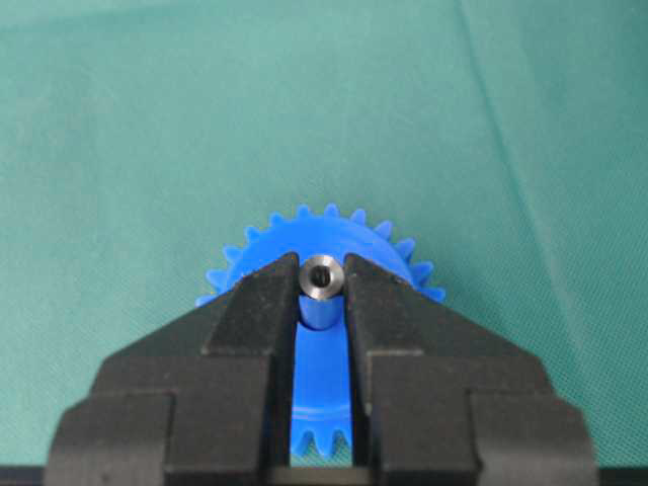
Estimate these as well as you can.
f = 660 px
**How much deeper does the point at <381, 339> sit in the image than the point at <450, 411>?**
Roughly 2.1 centimetres farther from the camera.

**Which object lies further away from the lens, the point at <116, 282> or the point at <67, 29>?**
The point at <67, 29>, by depth.

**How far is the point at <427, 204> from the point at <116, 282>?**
Best guess: 11.9 centimetres.

